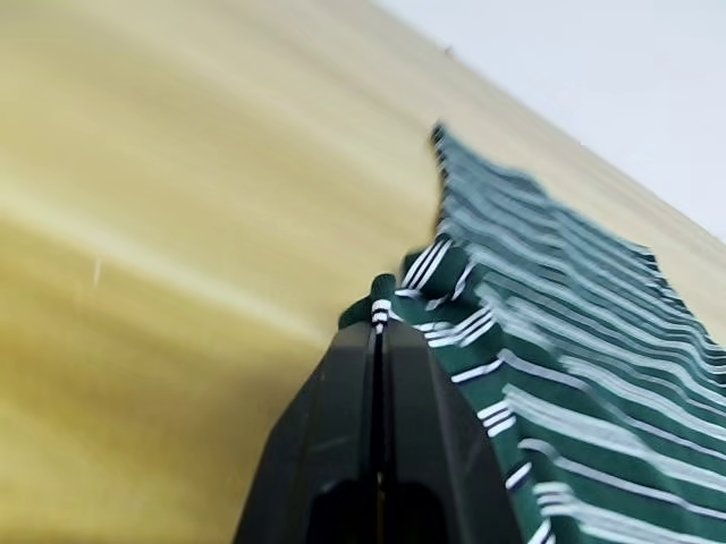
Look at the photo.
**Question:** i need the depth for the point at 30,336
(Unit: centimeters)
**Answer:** 9.0 cm

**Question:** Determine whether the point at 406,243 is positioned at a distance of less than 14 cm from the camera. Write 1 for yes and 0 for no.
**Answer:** 0

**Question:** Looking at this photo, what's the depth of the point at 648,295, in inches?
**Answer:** 12.3 in

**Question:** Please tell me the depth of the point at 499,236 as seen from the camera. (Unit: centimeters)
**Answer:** 25.9 cm

